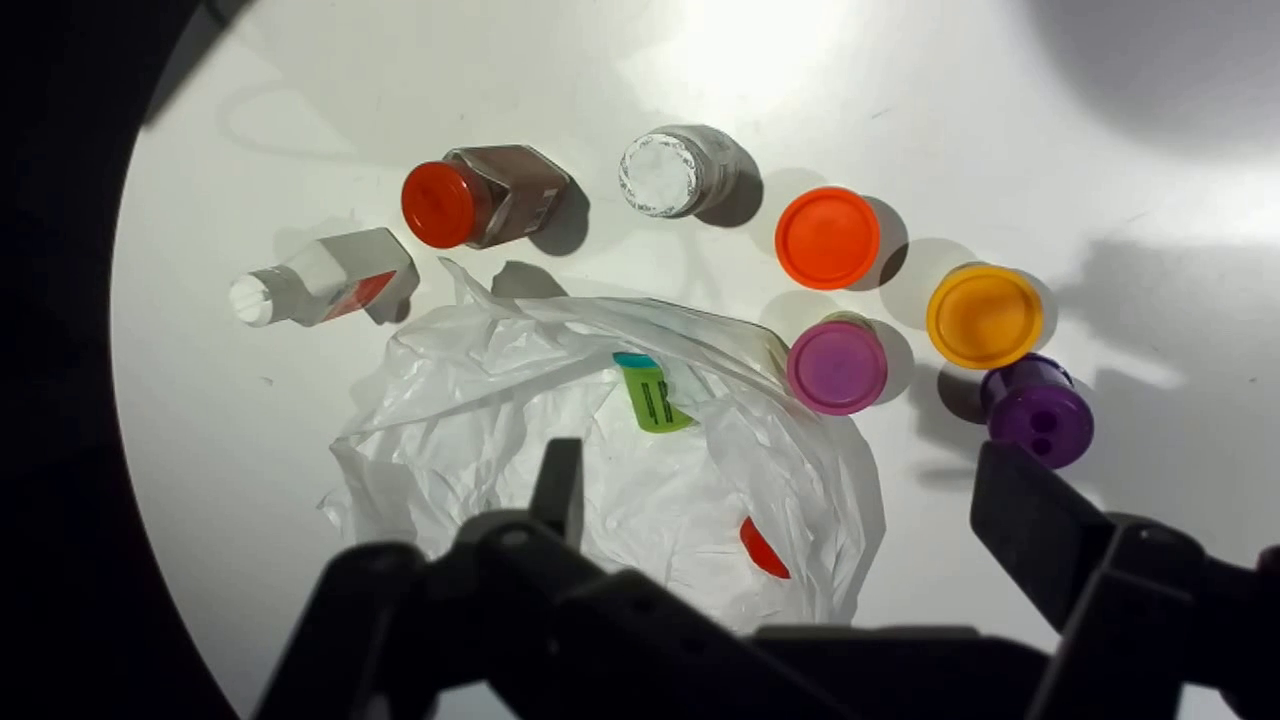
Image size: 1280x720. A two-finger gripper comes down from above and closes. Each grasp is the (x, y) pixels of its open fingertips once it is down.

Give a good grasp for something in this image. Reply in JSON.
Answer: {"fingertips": [[278, 241], [297, 339]]}

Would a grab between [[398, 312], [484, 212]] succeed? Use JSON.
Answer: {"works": false, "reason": "finger_hits_object"}

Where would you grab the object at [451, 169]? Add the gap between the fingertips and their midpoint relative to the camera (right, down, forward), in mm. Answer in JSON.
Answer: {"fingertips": [[427, 256], [515, 139]], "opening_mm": 88, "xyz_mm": [-94, -89, 396]}

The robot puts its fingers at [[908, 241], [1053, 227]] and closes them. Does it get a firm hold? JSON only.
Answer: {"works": false, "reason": "slips"}

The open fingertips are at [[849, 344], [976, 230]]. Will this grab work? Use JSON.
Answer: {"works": false, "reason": "slips"}

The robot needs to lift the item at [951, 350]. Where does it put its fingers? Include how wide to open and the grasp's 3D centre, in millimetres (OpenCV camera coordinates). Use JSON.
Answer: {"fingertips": [[906, 327], [1056, 282]], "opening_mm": 73, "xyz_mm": [173, -31, 378]}

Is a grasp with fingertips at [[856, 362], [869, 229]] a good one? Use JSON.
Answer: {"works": false, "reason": "finger_hits_object"}

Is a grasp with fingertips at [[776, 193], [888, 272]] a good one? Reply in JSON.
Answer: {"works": true}

